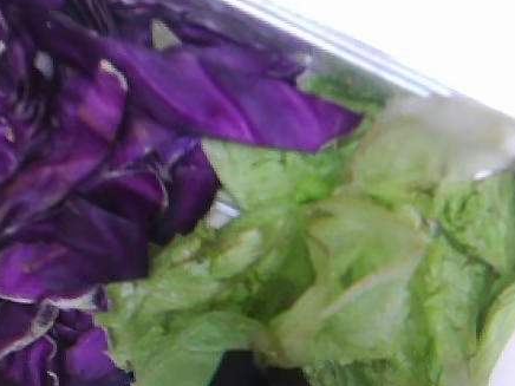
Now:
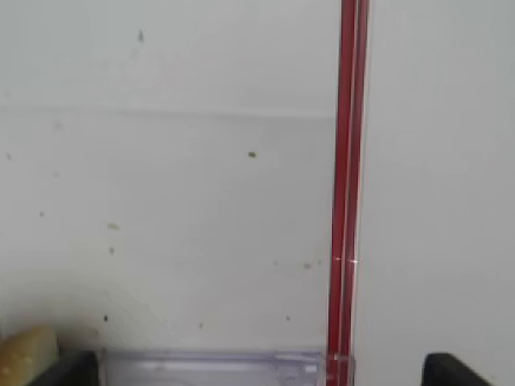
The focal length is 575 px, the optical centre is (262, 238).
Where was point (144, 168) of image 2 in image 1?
out of view
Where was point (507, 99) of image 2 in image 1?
out of view
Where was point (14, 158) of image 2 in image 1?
out of view
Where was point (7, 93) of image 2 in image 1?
out of view
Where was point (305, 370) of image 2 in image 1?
out of view
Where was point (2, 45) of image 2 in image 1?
out of view
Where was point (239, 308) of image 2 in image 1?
out of view
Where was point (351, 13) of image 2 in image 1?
out of view
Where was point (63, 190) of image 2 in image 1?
out of view
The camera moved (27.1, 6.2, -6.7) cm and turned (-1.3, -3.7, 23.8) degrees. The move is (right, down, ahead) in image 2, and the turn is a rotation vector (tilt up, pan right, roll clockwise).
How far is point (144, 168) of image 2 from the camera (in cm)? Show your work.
Same point in image 1: out of view, so can't triangulate
Depth ≈ 24.5 cm
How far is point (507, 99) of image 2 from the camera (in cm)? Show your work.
Same point in image 1: out of view, so can't triangulate
Depth ≈ 23.4 cm
